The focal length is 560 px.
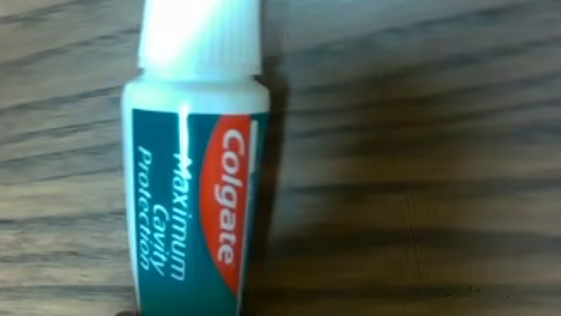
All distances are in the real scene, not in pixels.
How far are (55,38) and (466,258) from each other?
79 millimetres

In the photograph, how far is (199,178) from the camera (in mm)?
74

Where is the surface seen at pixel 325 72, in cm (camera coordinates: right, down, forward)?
(0.7, -1.4, 9.3)

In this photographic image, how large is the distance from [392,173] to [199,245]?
3.6 cm

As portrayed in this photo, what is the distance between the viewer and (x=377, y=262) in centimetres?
9.7

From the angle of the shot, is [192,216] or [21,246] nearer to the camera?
[192,216]

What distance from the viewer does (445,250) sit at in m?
0.097

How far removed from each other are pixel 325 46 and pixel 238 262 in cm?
3.7

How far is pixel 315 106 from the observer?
0.094 meters

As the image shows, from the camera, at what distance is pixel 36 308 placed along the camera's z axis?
101 millimetres

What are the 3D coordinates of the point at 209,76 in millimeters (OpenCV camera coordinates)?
(-10, -11, 76)

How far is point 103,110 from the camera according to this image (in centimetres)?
9.5

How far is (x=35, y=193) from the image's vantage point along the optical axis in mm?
98

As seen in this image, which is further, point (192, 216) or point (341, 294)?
point (341, 294)

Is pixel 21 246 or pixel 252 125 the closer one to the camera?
pixel 252 125

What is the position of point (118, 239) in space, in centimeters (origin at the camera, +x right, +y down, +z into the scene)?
(-3.0, 1.5, 9.9)

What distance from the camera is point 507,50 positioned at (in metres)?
0.092

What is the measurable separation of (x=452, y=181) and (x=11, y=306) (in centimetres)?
8.3

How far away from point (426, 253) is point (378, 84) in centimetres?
2.9

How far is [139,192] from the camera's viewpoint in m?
0.076

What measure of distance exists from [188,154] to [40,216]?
1.68 inches
